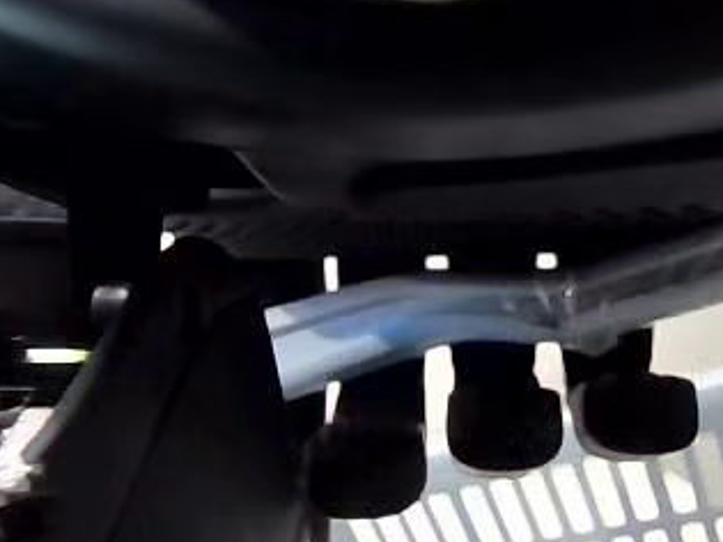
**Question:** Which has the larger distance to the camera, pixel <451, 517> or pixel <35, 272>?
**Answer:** pixel <451, 517>

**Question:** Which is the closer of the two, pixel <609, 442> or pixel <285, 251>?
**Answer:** pixel <285, 251>

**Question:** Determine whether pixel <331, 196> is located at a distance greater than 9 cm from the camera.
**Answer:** no

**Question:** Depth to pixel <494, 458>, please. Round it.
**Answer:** 13 cm

